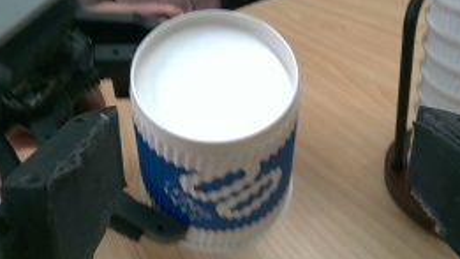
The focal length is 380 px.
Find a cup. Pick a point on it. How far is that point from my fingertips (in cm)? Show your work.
Where the fingertips would meet: pixel (262, 127), depth: about 11.2 cm
Cup: pixel (215, 92), depth: about 13.5 cm
Ahead = object depth - fingertip depth = 13.5 - 11.2 = 2.3 cm
Right of the fingertips: about -1.4 cm
Down from the fingertips: about -1.1 cm
Distance = sqrt(ahead^2 + right^2 + down^2) = sqrt(2.3^2 + (-1.4)^2 + (-1.1)^2) = 2.9 cm
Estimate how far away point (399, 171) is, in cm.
25.1
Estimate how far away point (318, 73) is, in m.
0.40
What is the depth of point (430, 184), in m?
0.09
